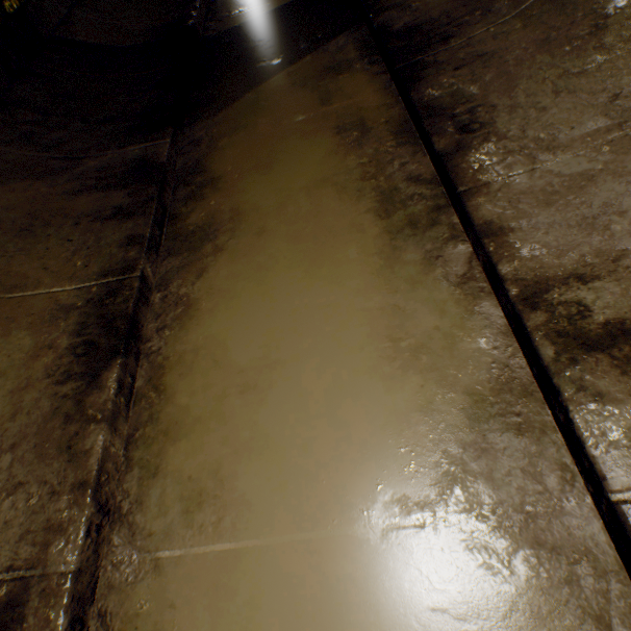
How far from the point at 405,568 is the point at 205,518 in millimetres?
703

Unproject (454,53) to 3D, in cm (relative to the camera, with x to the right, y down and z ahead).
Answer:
(87, -164, 206)

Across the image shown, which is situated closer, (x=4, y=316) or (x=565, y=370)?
(x=565, y=370)

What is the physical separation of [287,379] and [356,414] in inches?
12.8

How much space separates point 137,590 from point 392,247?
1.67 meters

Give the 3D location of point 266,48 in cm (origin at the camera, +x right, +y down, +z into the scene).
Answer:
(-46, -252, 313)

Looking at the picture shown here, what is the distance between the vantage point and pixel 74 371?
1539mm

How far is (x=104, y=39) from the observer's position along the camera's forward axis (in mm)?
3526

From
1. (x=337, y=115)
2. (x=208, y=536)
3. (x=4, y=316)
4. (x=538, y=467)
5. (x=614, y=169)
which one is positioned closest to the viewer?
(x=538, y=467)

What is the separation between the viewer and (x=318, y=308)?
1.54 metres

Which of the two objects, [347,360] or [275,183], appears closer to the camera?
[347,360]

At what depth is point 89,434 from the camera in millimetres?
1364

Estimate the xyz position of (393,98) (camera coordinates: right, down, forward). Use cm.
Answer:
(53, -147, 223)

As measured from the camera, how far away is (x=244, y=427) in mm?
1351

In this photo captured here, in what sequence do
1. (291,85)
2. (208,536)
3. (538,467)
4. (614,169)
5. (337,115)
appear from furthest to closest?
(291,85)
(337,115)
(614,169)
(208,536)
(538,467)

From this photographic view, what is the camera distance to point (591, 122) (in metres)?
1.45

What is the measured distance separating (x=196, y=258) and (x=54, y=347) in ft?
2.64

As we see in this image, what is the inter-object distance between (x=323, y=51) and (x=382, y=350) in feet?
9.21

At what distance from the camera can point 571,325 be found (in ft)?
3.62

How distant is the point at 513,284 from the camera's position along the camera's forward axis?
123 cm

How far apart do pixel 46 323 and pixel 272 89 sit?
236 centimetres

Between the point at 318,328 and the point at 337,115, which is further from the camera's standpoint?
the point at 337,115

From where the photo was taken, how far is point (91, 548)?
1203mm
